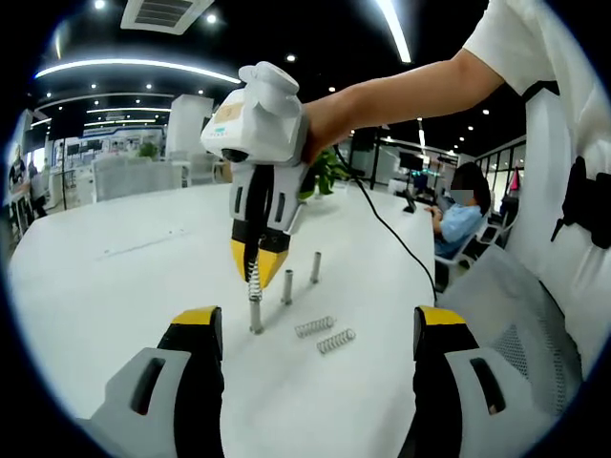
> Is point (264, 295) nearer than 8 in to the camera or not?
No.
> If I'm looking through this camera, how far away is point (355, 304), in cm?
Roughly 31.1 cm from the viewpoint.
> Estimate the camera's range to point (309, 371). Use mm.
It's about 183 mm away.
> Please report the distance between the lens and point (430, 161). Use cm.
512.9 cm or so.
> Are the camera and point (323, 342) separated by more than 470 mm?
No.
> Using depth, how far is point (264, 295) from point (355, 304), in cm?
14.9 cm
